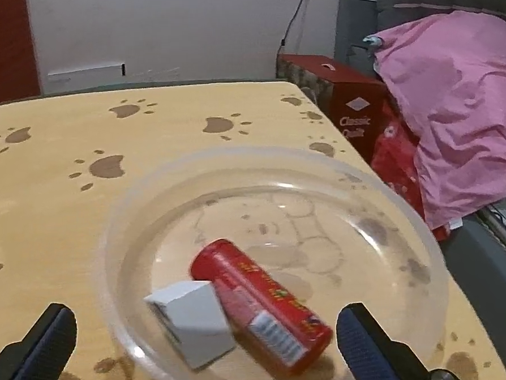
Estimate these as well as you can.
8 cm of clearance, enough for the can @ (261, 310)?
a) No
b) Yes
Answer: b) Yes
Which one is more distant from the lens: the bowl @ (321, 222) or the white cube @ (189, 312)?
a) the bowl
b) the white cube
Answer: a) the bowl
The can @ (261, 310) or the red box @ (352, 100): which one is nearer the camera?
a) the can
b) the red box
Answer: a) the can
